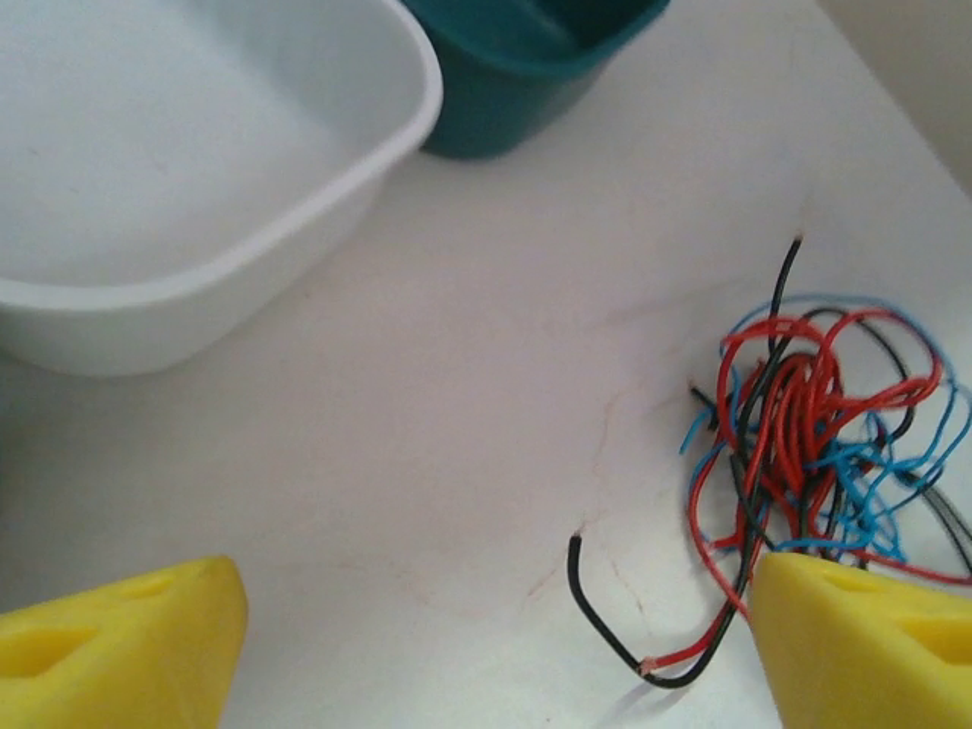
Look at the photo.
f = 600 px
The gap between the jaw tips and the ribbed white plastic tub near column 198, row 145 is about 203 mm.
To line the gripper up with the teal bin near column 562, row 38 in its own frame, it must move 92 mm up.
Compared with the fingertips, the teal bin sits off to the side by 38 mm to the right.
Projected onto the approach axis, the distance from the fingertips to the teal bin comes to 307 mm.
